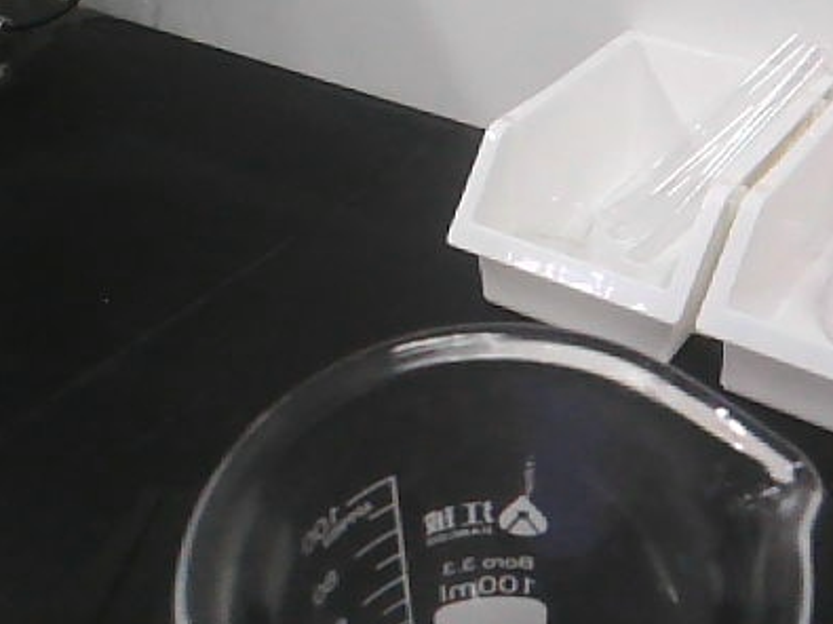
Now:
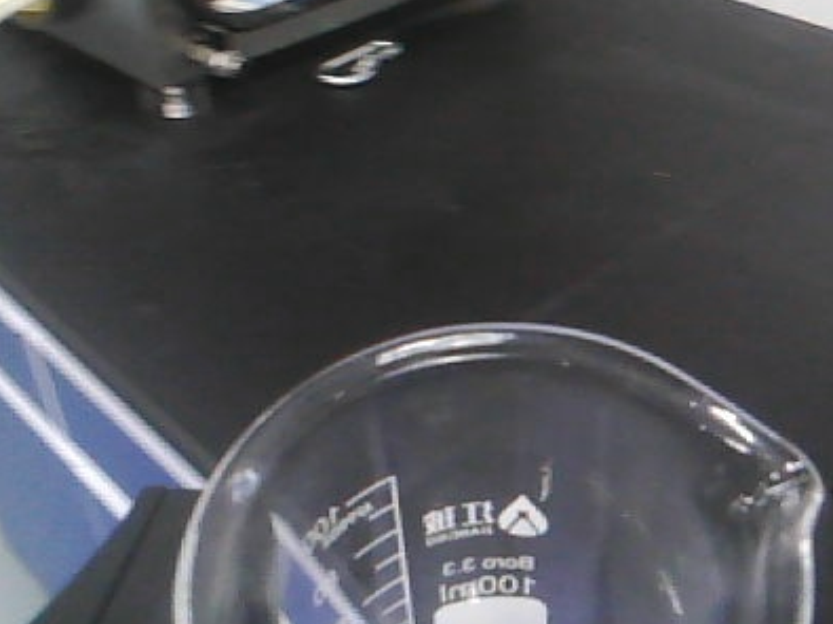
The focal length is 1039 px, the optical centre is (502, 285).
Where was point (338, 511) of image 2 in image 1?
moved
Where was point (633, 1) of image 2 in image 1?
[163, 75]
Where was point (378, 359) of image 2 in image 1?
moved
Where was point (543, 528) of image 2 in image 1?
moved
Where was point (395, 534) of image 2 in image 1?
moved
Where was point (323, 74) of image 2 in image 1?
out of view
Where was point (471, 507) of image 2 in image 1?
moved
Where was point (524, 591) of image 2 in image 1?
moved
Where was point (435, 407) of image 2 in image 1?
moved
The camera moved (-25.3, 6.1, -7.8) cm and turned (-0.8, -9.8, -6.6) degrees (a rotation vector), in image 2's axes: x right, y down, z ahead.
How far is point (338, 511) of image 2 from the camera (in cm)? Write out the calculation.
In image 1: it moved, so can't triangulate
Depth ≈ 12.2 cm
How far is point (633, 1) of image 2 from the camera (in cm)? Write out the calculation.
In image 1: (163, 75)
Lens distortion: small
Without the rotation = (163, 75) rotated by (0.8, 9.8, 6.6) degrees = (376, 42)
Shift in x = 376 - 633 = -257 px
Pixels from centre = 376 - 502 = -126 px
Depth = (focal length · move right - pixels from centre · move ahead) / shift = (1039 · (-25.3) - (-126) · (-7.8)) / (-257) = (-26286.7 - 982.8) / (-257) = -27269.5 / (-257) = 106.1 cm
